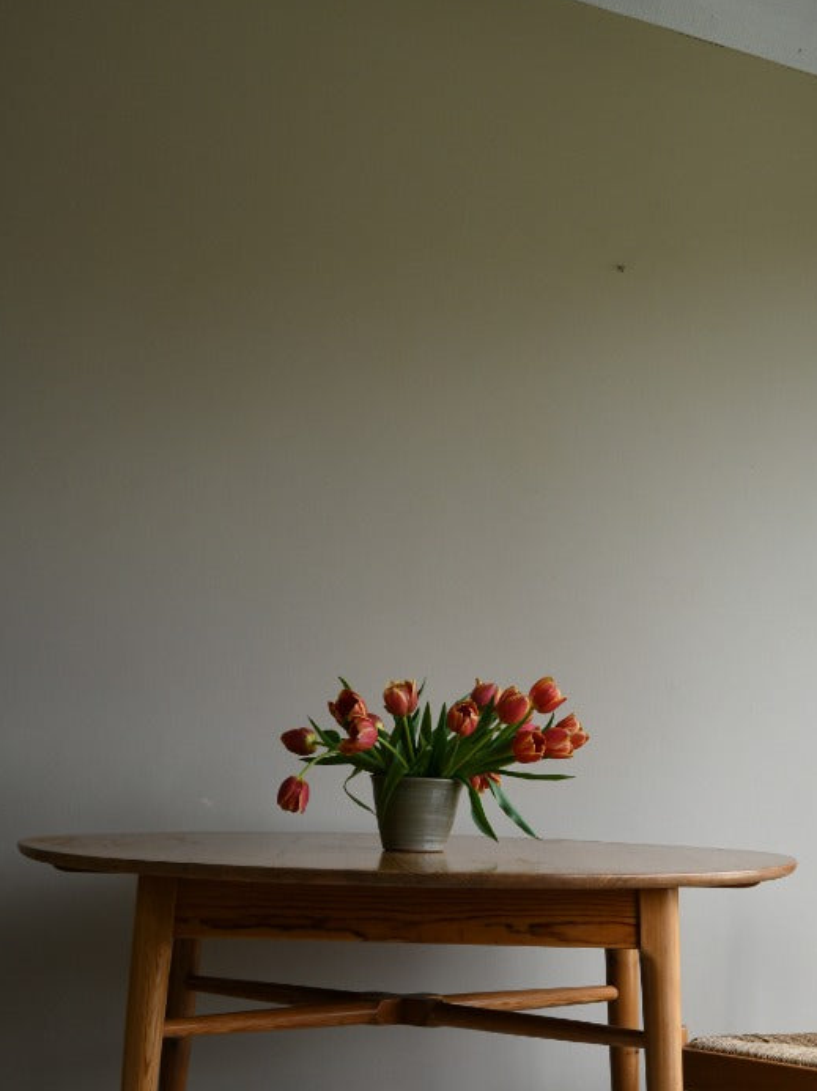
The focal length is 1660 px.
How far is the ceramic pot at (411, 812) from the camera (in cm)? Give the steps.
Edges: (373, 800), (460, 800)
True span: about 13.5 cm
Span in the image = 460 - 373 = 87 px
Distance = focal length * true span / span in the image = 1660 * 13.5 / 87 = 257.6 cm
